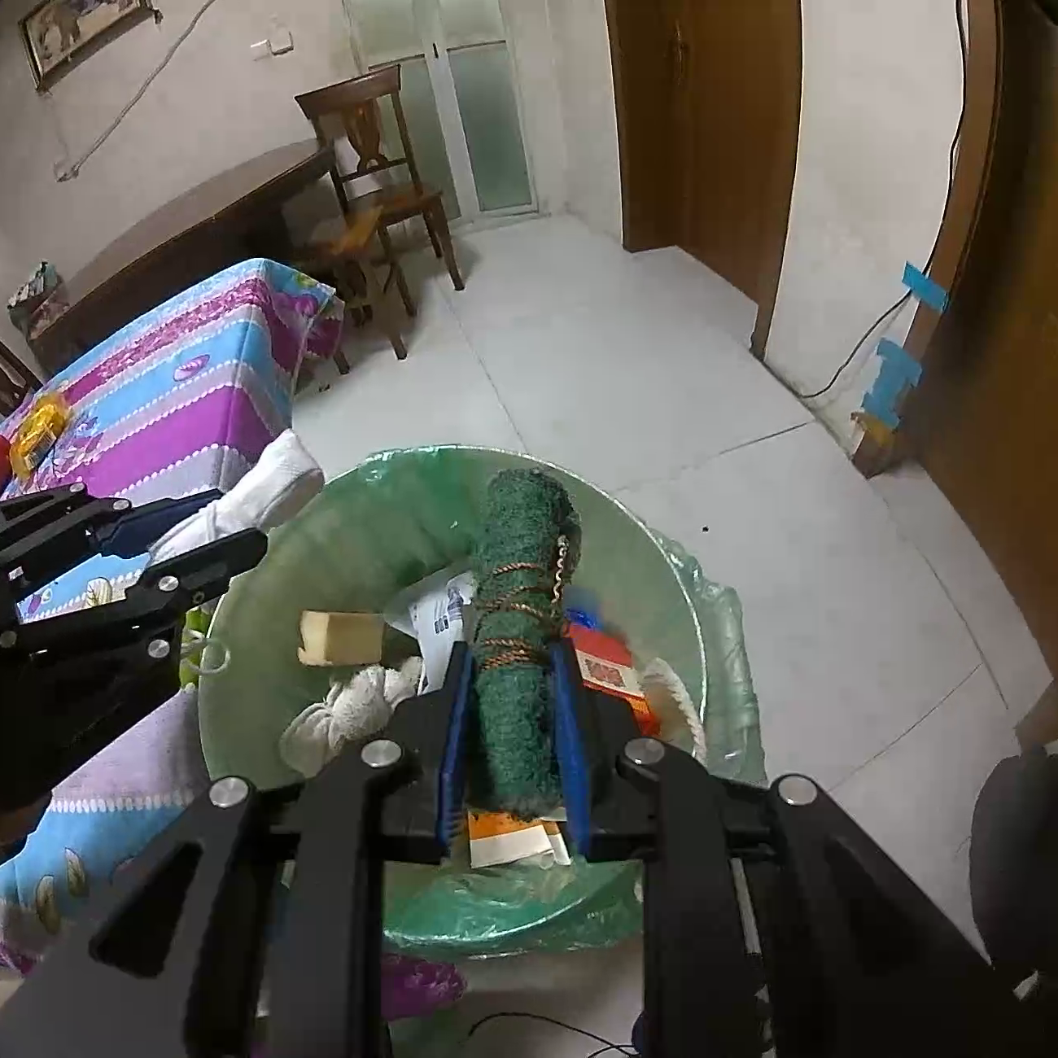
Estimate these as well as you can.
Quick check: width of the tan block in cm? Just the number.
3.3
